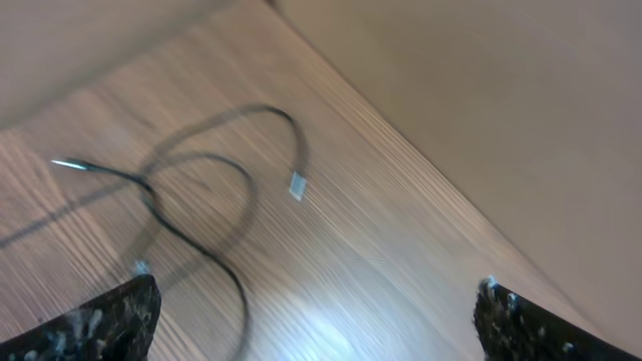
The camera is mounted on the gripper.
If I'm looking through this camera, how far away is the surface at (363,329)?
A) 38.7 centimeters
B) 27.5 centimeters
A
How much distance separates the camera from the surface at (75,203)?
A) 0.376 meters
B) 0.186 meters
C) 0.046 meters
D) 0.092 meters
A
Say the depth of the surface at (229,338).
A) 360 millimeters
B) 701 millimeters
A
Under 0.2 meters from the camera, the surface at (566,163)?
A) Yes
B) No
B
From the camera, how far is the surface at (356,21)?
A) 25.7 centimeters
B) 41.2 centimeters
B
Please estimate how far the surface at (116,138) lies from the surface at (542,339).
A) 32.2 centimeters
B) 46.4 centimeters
B
